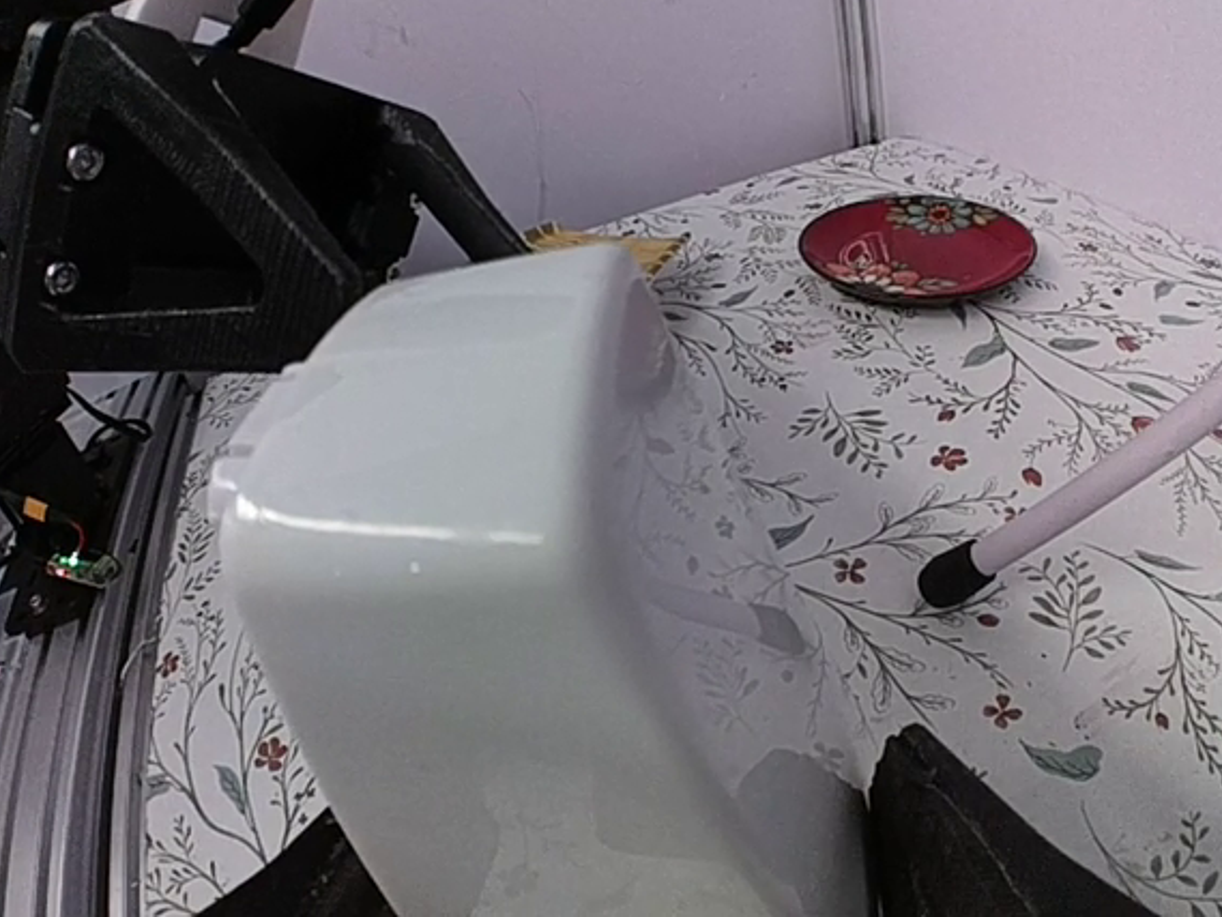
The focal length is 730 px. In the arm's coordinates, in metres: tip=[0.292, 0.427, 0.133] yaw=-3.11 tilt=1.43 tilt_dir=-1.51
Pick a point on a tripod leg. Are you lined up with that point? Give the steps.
Tripod leg: at (954, 568)
Going straight down, the gripper lands at: (659, 771)
Offset right in the picture ≈ 0.088 m
Offset up in the picture ≈ 0.114 m
Picture right, in the arm's axes = (cos(yaw), sin(yaw)) = (cos(-3.11), sin(-3.11)) = (-1.000, -0.032)
Picture up, in the arm's axes = (-sin(yaw), cos(yaw)) = (0.032, -1.000)
Move = offset right × picture right + offset up × picture up = 0.088 × (-1.000, -0.032) + 0.114 × (0.032, -1.000) = (-0.084, -0.117) m
Goal = tip + move = (0.292, 0.427) + (-0.084, -0.117) = (0.208, 0.310) m
Distance to move = √((-0.084)² + (-0.117)²) = 0.144 m
Lined up (within 0.02 m)? 0.144 ≥ 0.02, so no
